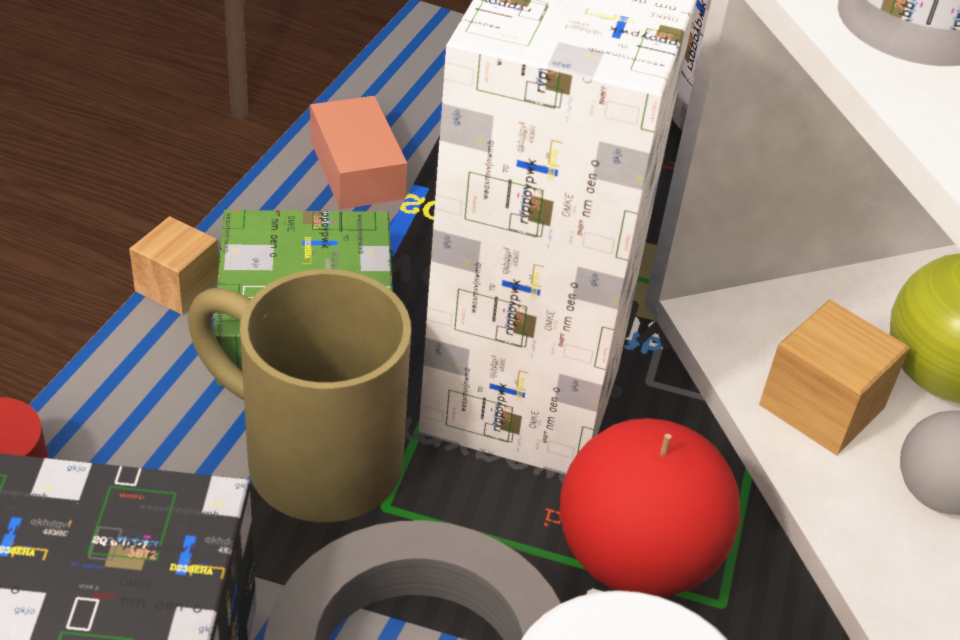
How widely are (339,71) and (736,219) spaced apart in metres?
1.76

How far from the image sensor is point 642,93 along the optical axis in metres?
0.46

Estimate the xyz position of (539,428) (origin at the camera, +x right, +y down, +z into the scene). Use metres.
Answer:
(0.025, 0.045, 0.579)

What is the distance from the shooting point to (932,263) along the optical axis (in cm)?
61.3

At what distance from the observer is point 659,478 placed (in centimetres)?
51.4

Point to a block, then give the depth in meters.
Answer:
(358, 152), 0.707 meters

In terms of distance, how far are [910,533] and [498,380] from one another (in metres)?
0.18

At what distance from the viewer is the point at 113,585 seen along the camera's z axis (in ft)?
1.46

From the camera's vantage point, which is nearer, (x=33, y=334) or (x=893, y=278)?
(x=893, y=278)

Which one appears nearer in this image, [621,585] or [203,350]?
[621,585]

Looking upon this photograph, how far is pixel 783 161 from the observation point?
2.038ft

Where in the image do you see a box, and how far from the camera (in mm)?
(543, 215), 502 mm

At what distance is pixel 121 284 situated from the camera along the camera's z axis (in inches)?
75.52

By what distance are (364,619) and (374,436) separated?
71mm

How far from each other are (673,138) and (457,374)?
0.27 metres

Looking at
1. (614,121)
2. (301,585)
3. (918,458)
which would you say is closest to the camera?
(614,121)

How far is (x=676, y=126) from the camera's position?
78.3cm

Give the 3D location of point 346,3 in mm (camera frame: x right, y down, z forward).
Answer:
(-239, -566, 2478)

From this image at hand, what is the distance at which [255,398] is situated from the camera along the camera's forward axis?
532 millimetres
